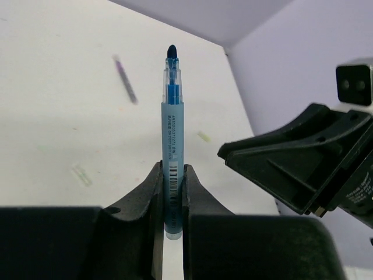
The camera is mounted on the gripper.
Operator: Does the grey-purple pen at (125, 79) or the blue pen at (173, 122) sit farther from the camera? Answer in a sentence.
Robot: The grey-purple pen is further away.
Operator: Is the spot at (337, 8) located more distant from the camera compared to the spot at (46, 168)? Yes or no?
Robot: Yes.
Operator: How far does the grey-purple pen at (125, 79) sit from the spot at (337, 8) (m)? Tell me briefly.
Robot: About 0.655 metres, straight-line.
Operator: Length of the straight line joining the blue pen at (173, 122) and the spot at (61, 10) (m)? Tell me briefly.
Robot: Straight line: 0.504 metres.
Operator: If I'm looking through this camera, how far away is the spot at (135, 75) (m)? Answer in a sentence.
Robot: The camera is 0.539 metres from the spot at (135, 75).
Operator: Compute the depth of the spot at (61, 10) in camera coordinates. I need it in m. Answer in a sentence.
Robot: It's about 0.463 metres away.
